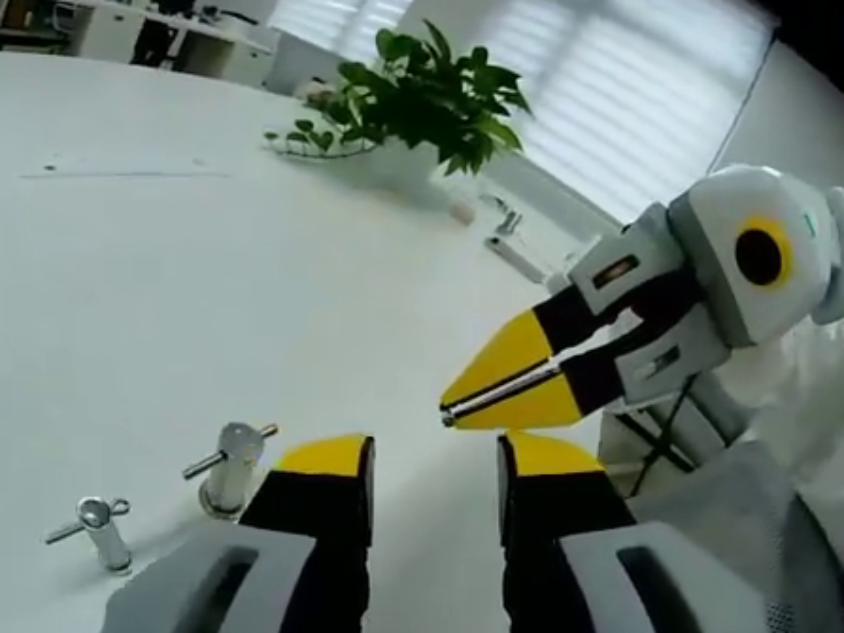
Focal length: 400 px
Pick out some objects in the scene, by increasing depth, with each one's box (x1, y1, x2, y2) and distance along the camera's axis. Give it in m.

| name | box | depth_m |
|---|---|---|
| small metal clamp | [183, 423, 279, 518] | 0.145 |
| green potted plant | [266, 21, 529, 176] | 0.749 |

